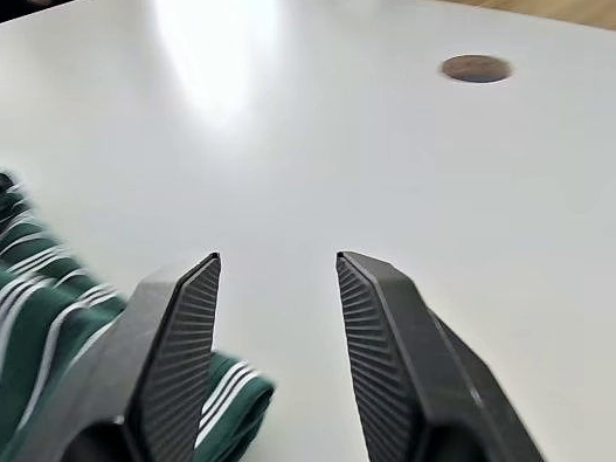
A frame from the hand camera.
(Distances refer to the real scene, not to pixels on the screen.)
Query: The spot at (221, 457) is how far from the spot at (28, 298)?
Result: 97 mm
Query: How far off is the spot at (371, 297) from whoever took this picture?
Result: 73 mm
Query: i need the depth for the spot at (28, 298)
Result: 133 mm
